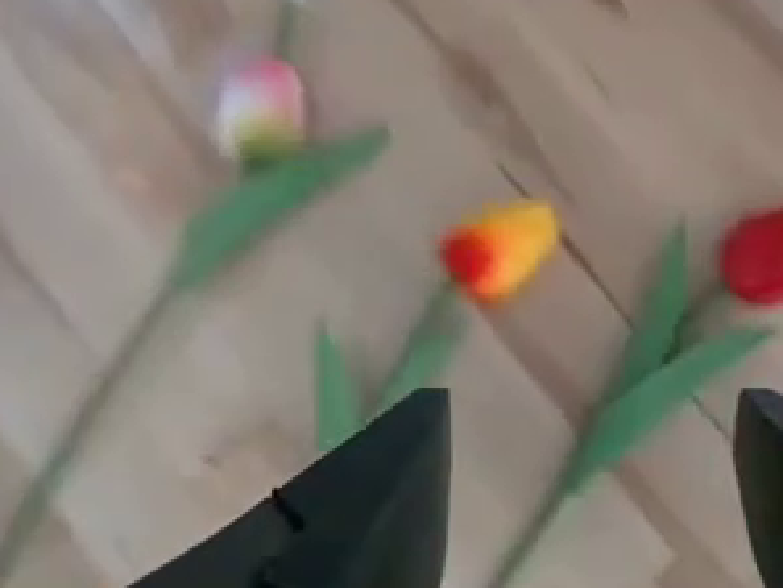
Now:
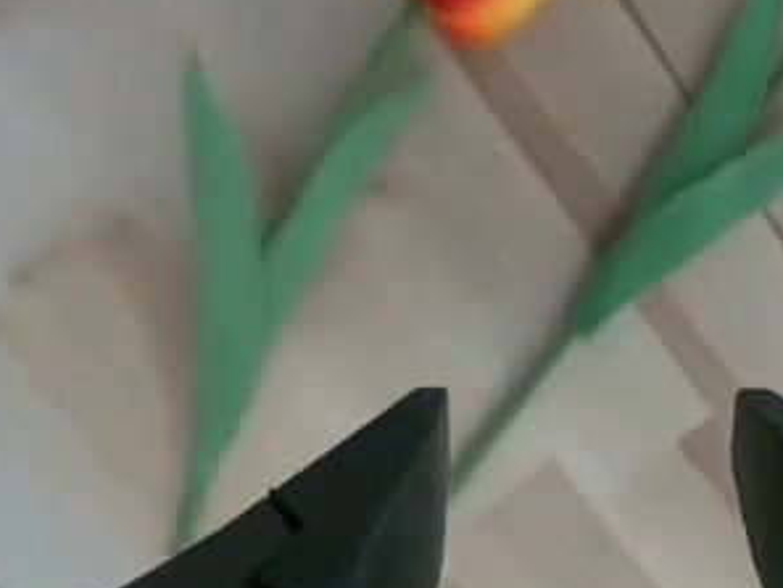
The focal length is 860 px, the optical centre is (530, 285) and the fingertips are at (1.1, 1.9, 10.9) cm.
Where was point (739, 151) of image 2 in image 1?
[667, 359]
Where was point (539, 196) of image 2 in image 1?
[538, 398]
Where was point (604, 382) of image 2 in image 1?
[593, 529]
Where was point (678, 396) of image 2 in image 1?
[649, 544]
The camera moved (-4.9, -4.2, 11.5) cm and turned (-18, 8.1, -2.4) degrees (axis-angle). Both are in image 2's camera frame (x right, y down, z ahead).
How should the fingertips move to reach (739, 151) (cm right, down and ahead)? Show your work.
Match in image 1: (667, 359)
Lens distortion: small
Corrected for the turn = (667, 359) rotated by (18, -8.1, 2.4) degrees = (547, 89)
Shift in x = 547 - 739 = -192 px
Pixels from centre = 547 - 530 = 17 px
Depth = (focal length · move right - pixels from centre · move ahead) / shift = (860 · (-4.9) - 17 · 11.5) / (-192) = (-4214 - 195.5) / (-192) = -4409.5 / (-192) = 23.0 cm
Right of the camera = (x - centre x) · depth / focal length = (739 - 530) · 23.0 / 860 = 5.6 cm
Down from the camera = (y - centre y) · depth / focal length = (151 - 285) · 23.0 / 860 = -3.6 cm
Offset = (right, down, depth) - fingertips = (5.6, -3.6, 23.0) - (1.1, 1.9, 10.9) = (4.5, -5.5, 12.1) cm
Between the fingers? no
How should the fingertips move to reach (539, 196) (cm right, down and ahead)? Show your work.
Match in image 1: (538, 398)
Lens distortion: small
Corrected for the turn = (538, 398) rotated by (18, -8.1, 2.4) degrees = (415, 122)
Shift in x = 415 - 539 = -124 px
Pixels from centre = 415 - 530 = -115 px
Depth = (focal length · move right - pixels from centre · move ahead) / shift = (860 · (-4.9) - (-115) · 11.5) / (-124) = (-4214 - (-1322.5)) / (-124) = -2891.5 / (-124) = 23.3 cm
Right of the camera = (x - centre x) · depth / focal length = (539 - 530) · 23.3 / 860 = 0.2 cm
Down from the camera = (y - centre y) · depth / focal length = (196 - 285) · 23.3 / 860 = -2.4 cm
Offset = (right, down, depth) - fingertips = (0.2, -2.4, 23.3) - (1.1, 1.9, 10.9) = (-0.9, -4.3, 12.4) cm
Between the fingers? no
